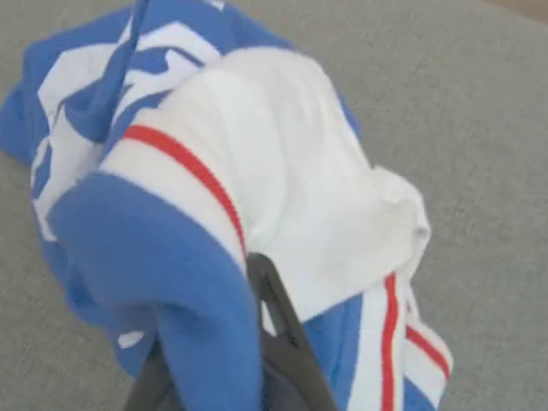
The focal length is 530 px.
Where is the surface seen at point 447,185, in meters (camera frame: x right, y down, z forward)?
(0.078, -0.009, 0.252)

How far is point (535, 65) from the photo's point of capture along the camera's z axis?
308mm

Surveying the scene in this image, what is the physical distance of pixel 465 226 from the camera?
24.2 cm

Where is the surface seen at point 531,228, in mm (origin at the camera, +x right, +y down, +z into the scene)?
(112, 11, 245)

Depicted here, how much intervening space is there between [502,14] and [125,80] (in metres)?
0.264

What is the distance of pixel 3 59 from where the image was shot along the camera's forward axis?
26.6cm

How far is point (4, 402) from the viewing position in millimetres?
189

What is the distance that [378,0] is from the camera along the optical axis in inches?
12.74

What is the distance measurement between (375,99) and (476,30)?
0.298ft

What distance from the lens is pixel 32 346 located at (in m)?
0.199

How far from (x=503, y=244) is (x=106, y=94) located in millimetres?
178

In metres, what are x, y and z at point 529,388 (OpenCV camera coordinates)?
(0.096, 0.069, 0.209)

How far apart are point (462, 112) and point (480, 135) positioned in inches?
0.61

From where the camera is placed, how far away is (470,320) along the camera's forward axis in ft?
0.723

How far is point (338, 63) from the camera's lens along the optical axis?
0.942ft

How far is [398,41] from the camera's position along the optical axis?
11.95 inches
